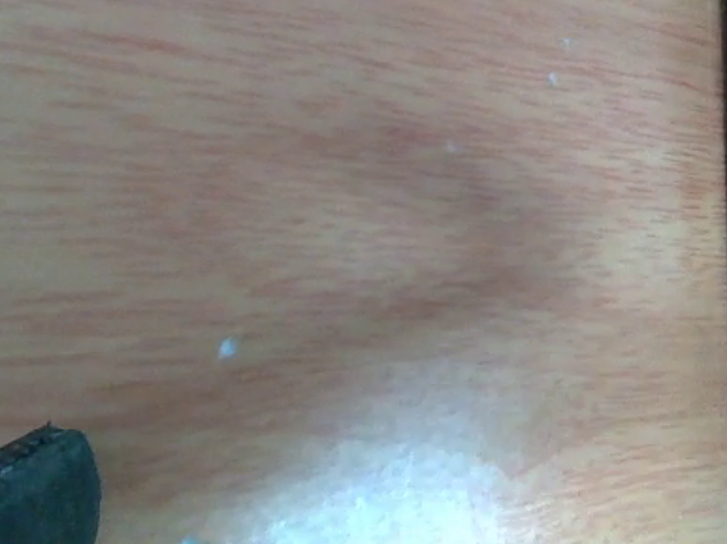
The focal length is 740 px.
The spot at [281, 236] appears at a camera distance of 111 millimeters.
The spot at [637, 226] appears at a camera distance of 137 millimeters.
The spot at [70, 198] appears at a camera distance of 100 millimeters.
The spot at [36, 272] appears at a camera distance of 99 millimeters.
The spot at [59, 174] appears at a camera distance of 99 millimeters.
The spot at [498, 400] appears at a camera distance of 130 millimeters.
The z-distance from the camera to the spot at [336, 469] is 120 millimeters.
